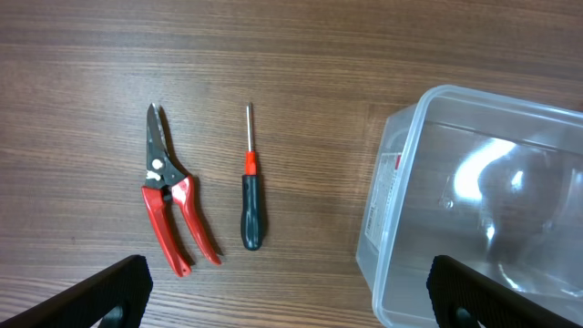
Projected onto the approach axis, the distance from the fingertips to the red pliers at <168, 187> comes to 7.2 in.
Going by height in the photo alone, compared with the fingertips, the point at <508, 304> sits lower.
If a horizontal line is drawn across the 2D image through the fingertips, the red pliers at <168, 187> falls above it.
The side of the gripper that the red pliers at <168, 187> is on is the left.
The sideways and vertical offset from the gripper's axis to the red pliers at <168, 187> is 4.8 in left and 3.0 in down.
